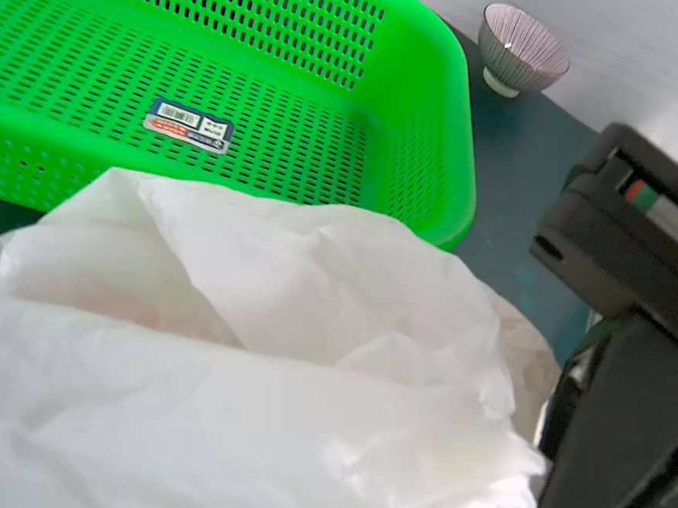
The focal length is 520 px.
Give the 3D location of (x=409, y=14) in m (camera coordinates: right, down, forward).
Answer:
(0.059, -0.175, 0.418)

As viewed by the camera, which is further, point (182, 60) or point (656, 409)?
point (182, 60)

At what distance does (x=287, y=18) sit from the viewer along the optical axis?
17.40 inches

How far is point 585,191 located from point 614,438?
1.79 inches

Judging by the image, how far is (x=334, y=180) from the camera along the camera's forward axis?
0.413 metres

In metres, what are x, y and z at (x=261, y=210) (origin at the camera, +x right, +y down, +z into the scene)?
(-0.019, -0.011, 0.147)

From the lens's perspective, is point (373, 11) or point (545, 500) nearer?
point (545, 500)

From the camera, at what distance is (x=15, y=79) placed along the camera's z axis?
376mm

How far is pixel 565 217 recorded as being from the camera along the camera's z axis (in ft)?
0.318

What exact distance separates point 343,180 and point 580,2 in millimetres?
398

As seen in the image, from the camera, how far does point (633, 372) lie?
0.088 metres

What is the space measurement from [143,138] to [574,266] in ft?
1.098

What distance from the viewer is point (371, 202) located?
1.344 ft

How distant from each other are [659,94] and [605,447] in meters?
0.649

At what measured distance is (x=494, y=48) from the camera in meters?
0.536

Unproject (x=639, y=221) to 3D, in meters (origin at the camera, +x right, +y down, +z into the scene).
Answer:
(0.058, -0.006, 0.092)

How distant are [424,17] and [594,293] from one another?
0.363 m

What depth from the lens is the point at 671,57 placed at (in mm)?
567

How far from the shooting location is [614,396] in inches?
3.51

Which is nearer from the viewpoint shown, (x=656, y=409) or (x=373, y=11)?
(x=656, y=409)

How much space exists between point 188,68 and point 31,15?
101 millimetres
